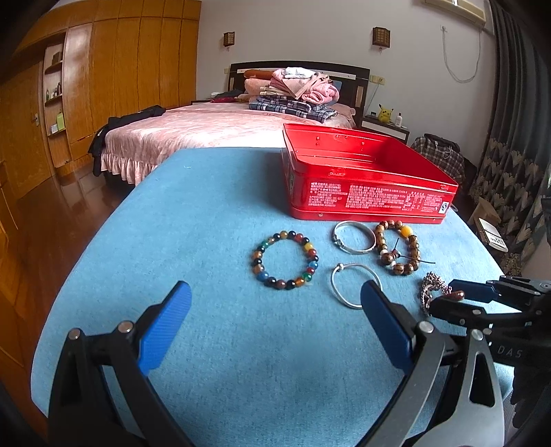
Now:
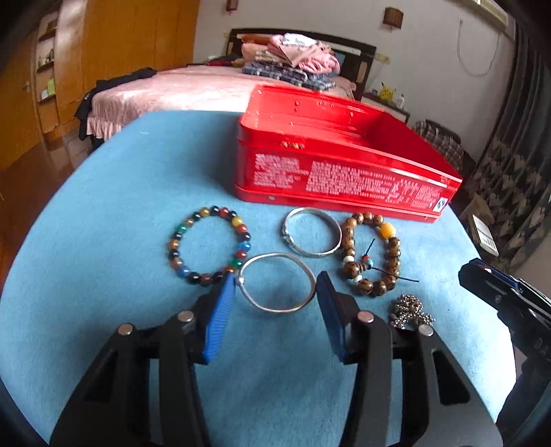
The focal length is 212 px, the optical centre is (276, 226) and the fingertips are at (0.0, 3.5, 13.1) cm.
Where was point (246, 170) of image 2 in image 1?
[302, 195]
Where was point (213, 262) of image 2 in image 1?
[292, 266]
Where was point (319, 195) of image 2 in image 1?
[354, 210]
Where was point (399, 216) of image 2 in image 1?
[413, 220]
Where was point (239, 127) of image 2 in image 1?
[296, 162]
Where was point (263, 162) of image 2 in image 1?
[316, 188]
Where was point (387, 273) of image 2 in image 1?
[412, 258]
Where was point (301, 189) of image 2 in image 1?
[342, 207]
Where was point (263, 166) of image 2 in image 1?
[315, 191]
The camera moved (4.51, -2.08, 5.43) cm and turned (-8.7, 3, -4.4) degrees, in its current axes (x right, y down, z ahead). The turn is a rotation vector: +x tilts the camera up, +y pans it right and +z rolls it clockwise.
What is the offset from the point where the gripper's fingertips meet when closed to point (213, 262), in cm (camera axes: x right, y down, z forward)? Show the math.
Same point in image 1: (292, 266)
Lens distortion: small
Without the rotation = (292, 266) rotated by (8.7, -3, 4.4) degrees = (279, 234)
Shift in x = 279 - 213 = 66 px
Pixels from centre = 279 - 276 = 3 px
Depth = (focal length * move right - pixels from centre * move ahead) / shift = (212 * 4.51 - 3 * 5.43) / 66 = (956.12 - 16.29) / 66 = 939.83 / 66 = 14.2 cm
Right of the camera ≈ -4.4 cm
Down from the camera ≈ 2.6 cm
Offset = (right, down, depth) - fingertips = (-4.4, 2.6, 14.2) - (0.0, 3.5, 13.1) = (-4.4, -0.9, 1.1) cm
Between the fingers? maybe
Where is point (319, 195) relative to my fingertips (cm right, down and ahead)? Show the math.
Same point in image 1: (354, 210)
Lens distortion: too large to triangulate
Depth ≈ 18.2 cm
Right of the camera = (x - centre x) * depth / focal length = (319 - 276) * 18.2 / 212 = 3.7 cm
Down from the camera = (y - centre y) * depth / focal length = (195 - 226) * 18.2 / 212 = -2.7 cm
Offset = (right, down, depth) - fingertips = (3.7, -2.7, 18.2) - (0.0, 3.5, 13.1) = (3.7, -6.2, 5.1) cm
Between the fingers? no
